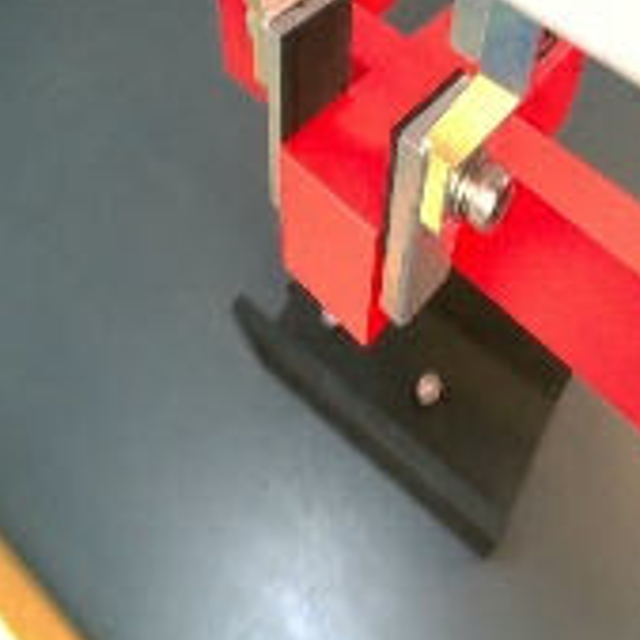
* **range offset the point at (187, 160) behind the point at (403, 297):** 0.183 metres
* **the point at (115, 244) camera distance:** 0.313 metres
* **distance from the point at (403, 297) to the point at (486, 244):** 0.033 metres
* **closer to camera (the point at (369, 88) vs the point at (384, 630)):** The point at (369, 88)
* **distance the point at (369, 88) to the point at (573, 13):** 0.094 metres
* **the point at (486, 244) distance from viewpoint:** 0.157 metres
